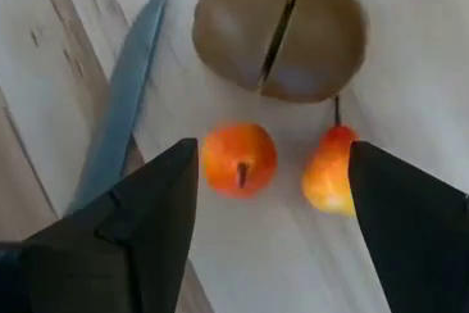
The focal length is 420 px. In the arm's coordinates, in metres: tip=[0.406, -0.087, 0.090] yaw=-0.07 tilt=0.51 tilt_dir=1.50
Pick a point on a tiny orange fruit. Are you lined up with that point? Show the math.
Tiny orange fruit: at (238, 150)
Where the gripper would land: (267, 166)
Error right in the picture ~ -0.010 m
Error up in the picture ~ 0.006 m
Picture right, in the arm's axes = (cos(yaw), sin(yaw)) = (cos(-0.07), sin(-0.07)) = (0.998, -0.070)
Picture up, in the arm's axes = (-sin(yaw), cos(yaw)) = (0.070, 0.998)
Move = error right * picture right + error up * picture up = -0.010 * (0.998, -0.070) + 0.006 * (0.070, 0.998) = (-0.010, 0.007) m
New position = tip + move = (0.406, -0.087) + (-0.010, 0.007) = (0.396, -0.080) m
Distance to move = sqrt((-0.010)**2 + 0.007**2) = 0.012 m
Lined up (within 0.02 m)? 0.012 < 0.02, so yes
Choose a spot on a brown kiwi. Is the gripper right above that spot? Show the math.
Brown kiwi: at (278, 31)
Where the gripper would land: (267, 166)
Error right in the picture ~ 0.003 m
Error up in the picture ~ 0.045 m
Picture right, in the arm's axes = (cos(yaw), sin(yaw)) = (cos(-0.07), sin(-0.07)) = (0.998, -0.070)
Picture up, in the arm's axes = (-sin(yaw), cos(yaw)) = (0.070, 0.998)
Move = error right * picture right + error up * picture up = 0.003 * (0.998, -0.070) + 0.045 * (0.070, 0.998) = (0.006, 0.045) m
New position = tip + move = (0.406, -0.087) + (0.006, 0.045) = (0.412, -0.042) m
Distance to move = sqrt(0.006**2 + 0.045**2) = 0.045 m
Lined up (within 0.02 m)? 0.045 >= 0.02, so no
